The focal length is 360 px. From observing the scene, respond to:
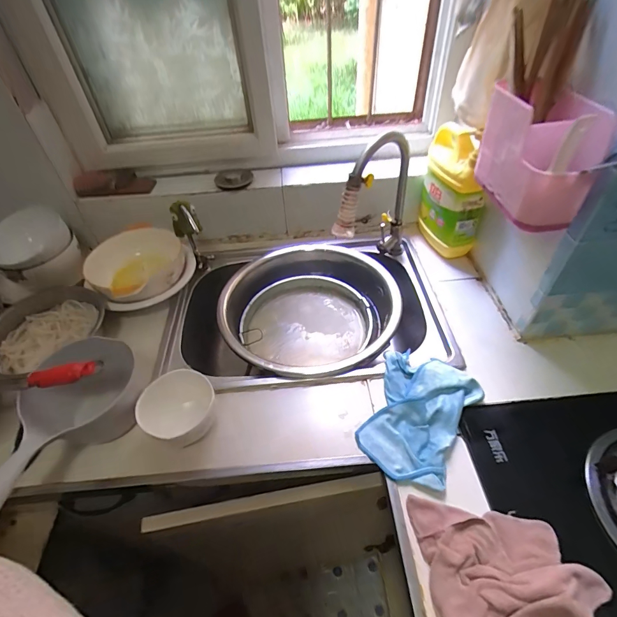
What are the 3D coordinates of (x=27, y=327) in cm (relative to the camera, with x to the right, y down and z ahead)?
(-48.8, 3.3, 63.0)

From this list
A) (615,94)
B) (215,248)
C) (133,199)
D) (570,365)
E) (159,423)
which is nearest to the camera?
(615,94)

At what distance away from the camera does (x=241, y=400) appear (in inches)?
22.76

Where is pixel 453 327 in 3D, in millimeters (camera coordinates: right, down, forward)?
(273, 37, 683)

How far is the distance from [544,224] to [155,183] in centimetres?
72.8

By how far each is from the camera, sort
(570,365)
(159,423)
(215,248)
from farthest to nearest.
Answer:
(215,248)
(570,365)
(159,423)

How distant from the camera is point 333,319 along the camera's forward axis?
751 millimetres

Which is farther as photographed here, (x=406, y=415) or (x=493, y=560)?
(x=406, y=415)

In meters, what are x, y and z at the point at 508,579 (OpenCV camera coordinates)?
(0.214, 0.291, 0.390)

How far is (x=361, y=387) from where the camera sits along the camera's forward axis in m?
0.575

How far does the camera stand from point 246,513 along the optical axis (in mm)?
525

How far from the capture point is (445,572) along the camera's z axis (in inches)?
15.89

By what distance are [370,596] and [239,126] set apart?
1.155 meters

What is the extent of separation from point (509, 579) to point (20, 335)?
2.580ft

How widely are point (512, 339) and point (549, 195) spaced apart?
0.285 m

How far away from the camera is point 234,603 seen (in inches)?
35.43

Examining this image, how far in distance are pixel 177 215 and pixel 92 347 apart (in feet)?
0.839

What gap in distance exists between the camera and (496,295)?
0.664m

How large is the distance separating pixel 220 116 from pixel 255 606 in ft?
3.732

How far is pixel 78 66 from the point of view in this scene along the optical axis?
0.590m

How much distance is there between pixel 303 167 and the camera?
2.594ft

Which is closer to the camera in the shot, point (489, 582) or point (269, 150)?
point (489, 582)

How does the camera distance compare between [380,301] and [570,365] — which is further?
[380,301]
